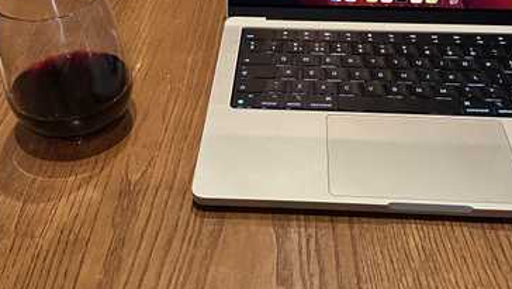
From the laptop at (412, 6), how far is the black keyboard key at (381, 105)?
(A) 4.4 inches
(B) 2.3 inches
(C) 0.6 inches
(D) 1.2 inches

(A)

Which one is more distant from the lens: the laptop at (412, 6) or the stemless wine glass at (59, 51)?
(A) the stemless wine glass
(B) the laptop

(B)

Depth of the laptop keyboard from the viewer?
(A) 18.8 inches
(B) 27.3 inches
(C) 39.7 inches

(B)

